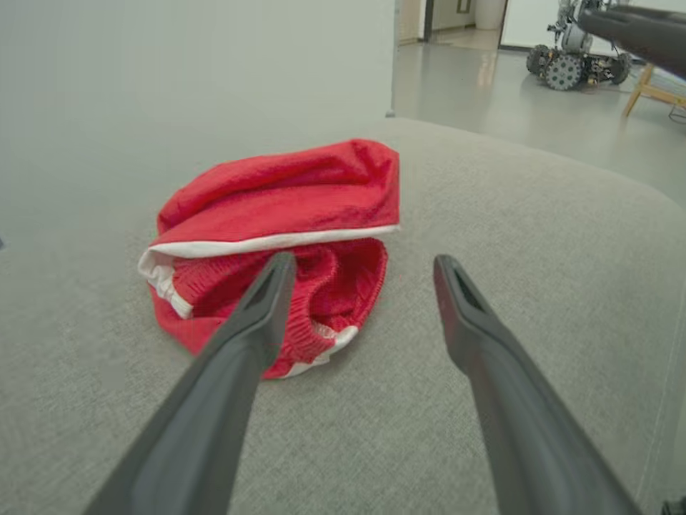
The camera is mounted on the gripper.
### Which one's further back, the spot at 481,243 or the garment at 282,193? Use a full sentence.
As for the spot at 481,243 and the garment at 282,193, the farther away is the spot at 481,243.

### How far does the spot at 262,43 lie from the point of view of this shot (cm)? Use a full sentence.
The z-distance from the camera to the spot at 262,43 is 70.3 centimeters.

### So how far away from us is the wheeled machine in this picture (cm)? Use a full sentence.
The wheeled machine is at a depth of 213.2 centimeters.

